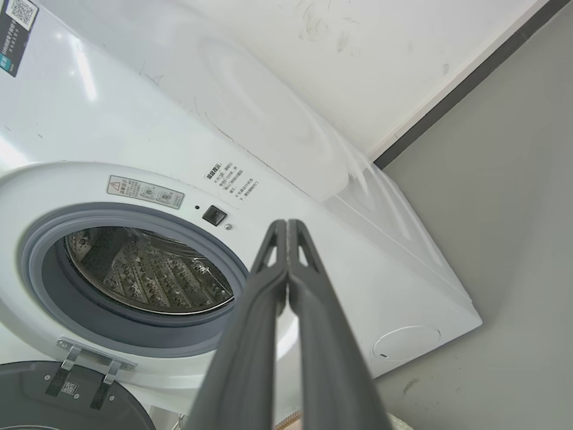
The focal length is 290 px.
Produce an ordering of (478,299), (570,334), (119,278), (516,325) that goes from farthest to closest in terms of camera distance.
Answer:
(119,278), (478,299), (516,325), (570,334)

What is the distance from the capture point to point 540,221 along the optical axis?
1.706ft

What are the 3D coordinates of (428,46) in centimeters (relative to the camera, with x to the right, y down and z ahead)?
(37.6, -44.9, 77.0)

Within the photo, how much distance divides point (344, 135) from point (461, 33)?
0.394 metres

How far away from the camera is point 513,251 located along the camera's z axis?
53.2cm

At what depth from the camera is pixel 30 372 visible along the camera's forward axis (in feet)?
1.504

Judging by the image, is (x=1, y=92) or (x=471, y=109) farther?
(x=471, y=109)

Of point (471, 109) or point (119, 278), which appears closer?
point (119, 278)

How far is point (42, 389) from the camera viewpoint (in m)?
0.460

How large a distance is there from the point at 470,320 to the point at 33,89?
0.639 m

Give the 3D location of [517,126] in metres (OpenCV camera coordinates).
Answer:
(0.525, -0.202, 0.658)

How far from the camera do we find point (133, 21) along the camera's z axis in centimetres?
31.5

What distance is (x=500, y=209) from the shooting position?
59.4cm

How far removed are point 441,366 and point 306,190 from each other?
43.8 cm

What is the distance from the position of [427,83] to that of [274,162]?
0.730 m

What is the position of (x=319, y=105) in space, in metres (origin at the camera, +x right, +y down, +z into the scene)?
(0.098, -0.327, 0.875)

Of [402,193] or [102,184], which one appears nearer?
[102,184]

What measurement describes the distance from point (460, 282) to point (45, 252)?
694mm

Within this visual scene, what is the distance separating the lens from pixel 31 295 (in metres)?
0.440

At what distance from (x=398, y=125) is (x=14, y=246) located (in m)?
0.942

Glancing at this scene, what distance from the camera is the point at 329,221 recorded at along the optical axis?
1.123ft

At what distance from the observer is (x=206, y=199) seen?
342 mm

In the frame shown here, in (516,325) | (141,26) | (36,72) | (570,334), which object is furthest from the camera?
(516,325)
